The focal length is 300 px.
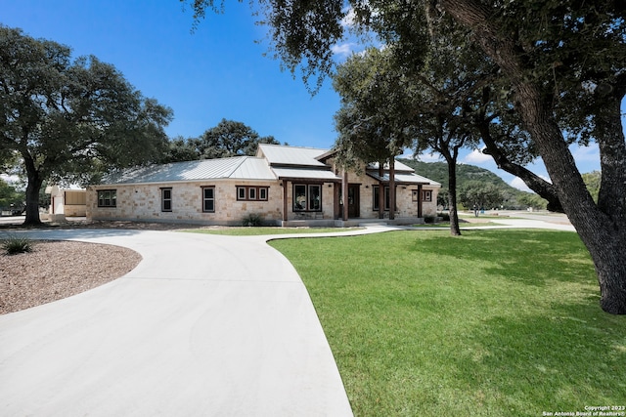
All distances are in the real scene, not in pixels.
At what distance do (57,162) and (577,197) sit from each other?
24226 millimetres

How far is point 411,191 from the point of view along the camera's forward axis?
2370 cm

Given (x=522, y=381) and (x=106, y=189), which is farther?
(x=106, y=189)

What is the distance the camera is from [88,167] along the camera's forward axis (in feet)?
63.5

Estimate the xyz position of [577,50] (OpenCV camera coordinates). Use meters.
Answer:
(4.11, -2.46, 4.59)

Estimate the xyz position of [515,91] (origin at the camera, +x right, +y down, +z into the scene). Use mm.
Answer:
(3170, -1833, 4609)

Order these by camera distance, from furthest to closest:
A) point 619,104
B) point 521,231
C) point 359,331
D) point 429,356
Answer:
point 521,231 → point 619,104 → point 359,331 → point 429,356

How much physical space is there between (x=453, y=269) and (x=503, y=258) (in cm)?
250

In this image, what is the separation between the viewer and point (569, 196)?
4.50m

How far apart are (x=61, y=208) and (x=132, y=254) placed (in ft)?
85.6

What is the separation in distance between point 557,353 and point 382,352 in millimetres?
1910

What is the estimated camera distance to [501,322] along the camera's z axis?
13.3 feet

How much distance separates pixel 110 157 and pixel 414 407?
2393cm

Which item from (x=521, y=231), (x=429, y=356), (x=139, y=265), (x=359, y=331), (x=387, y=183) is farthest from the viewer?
(x=387, y=183)

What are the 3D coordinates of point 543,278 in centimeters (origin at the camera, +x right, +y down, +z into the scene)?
(506, 155, 648)

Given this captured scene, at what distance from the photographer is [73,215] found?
27812 mm

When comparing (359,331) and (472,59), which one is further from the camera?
(472,59)

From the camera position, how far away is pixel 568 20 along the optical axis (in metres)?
4.86

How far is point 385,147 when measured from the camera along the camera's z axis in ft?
38.3

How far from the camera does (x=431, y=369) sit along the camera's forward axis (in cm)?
286

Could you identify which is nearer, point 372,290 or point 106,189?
point 372,290

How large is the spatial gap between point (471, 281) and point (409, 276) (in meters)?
1.25

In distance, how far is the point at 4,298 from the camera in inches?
192
